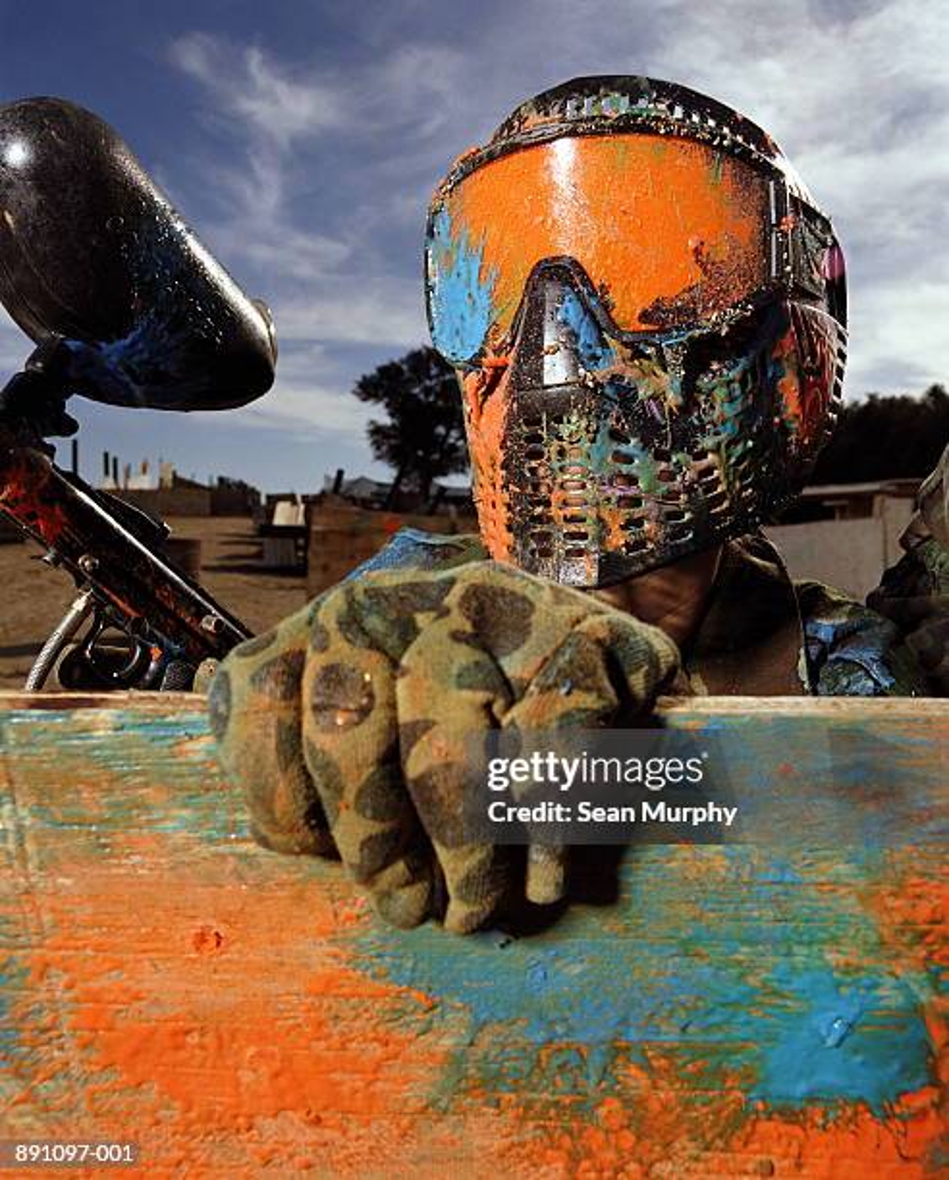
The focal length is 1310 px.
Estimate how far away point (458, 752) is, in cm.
37.5
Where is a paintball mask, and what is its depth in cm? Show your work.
Pixel: (631, 328)
Edge pixels: (623, 78), (643, 571)
Apparent size = √((643 − 623)² + (571 − 78)²) = 493 px
Actual size ≈ 27.0 cm
Depth = focal length × actual size ÷ apparent size = 1310 × 27.0 ÷ 493 = 71.7 cm
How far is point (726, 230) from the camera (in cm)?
71.6
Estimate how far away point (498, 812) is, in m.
0.38
